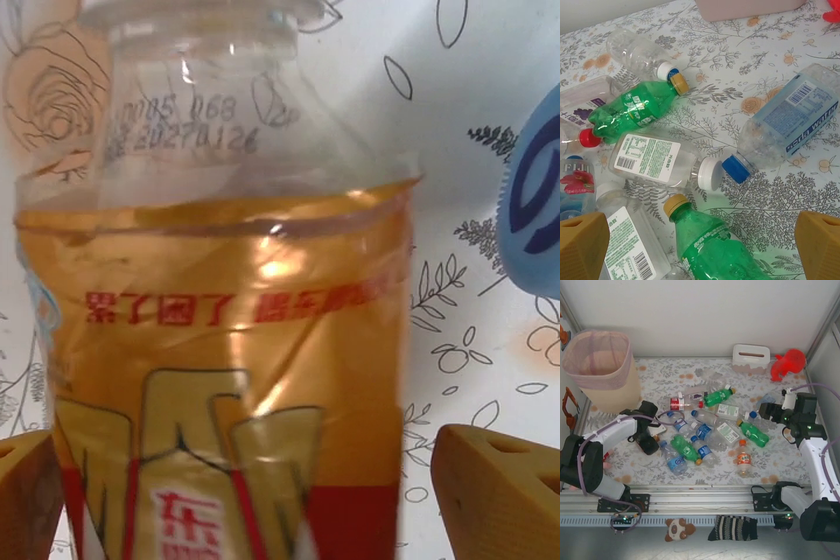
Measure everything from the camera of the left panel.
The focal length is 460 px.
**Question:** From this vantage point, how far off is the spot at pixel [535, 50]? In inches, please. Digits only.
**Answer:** 3.3

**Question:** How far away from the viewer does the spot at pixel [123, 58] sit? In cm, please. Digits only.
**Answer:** 8.9

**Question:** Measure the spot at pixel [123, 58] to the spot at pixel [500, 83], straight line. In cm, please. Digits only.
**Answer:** 7.1

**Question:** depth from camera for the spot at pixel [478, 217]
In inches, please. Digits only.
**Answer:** 3.8

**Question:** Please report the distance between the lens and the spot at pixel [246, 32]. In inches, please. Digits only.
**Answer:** 3.4

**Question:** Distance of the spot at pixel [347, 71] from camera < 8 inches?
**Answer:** yes

